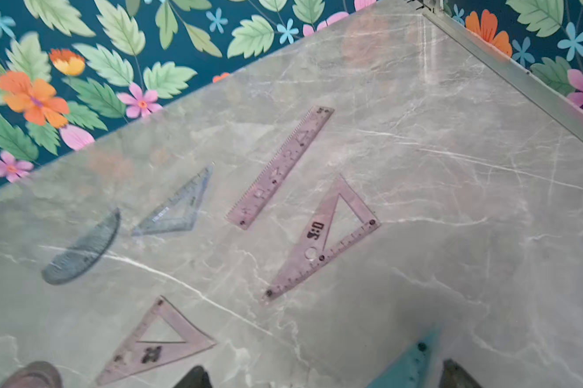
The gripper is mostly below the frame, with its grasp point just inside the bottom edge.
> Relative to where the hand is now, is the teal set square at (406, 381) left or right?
right
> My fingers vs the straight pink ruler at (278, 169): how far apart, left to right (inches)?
left 1.7 inches
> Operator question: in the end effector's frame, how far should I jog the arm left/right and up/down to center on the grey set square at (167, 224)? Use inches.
left 6.4 inches, then down 2.5 inches
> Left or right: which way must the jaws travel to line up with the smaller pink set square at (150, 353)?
left
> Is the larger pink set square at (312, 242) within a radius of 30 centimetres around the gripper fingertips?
yes
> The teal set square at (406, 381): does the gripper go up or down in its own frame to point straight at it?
down
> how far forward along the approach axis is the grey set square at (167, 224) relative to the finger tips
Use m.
0.214 metres
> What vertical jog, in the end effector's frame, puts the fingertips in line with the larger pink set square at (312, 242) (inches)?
down 1.7 inches
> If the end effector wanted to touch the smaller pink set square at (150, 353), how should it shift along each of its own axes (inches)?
left 5.4 inches, then down 4.5 inches, then forward 4.0 inches
